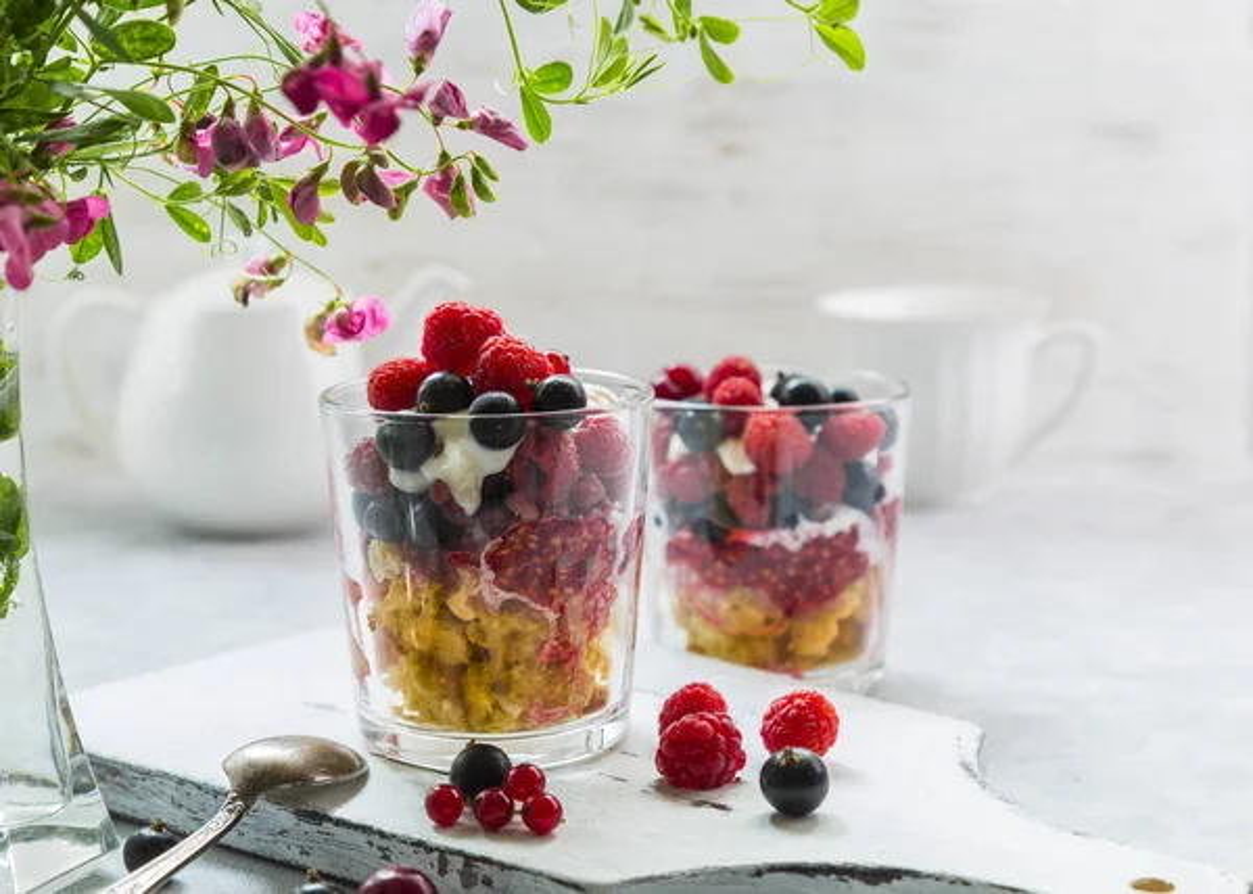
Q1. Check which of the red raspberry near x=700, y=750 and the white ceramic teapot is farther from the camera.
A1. The white ceramic teapot

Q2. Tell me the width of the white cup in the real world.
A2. 0.109 m

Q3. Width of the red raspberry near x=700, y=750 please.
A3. 0.022 m

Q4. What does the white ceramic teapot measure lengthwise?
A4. 0.158 m

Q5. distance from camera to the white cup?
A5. 1.108 m

